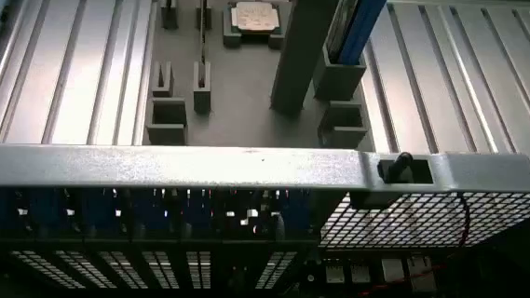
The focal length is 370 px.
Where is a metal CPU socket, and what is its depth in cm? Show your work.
Position in the image: (251, 16)
Endpoints: (231, 17), (278, 17)
Span in the image = 278 - 231 = 47 px
Physical span ≈ 5.0 cm
Distance from the camera = focal length * physical span / span in the image = 370 * 5.0 / 47 = 39.4 cm
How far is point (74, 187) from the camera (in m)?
0.124
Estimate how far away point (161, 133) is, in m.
0.294
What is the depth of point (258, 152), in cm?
13.2
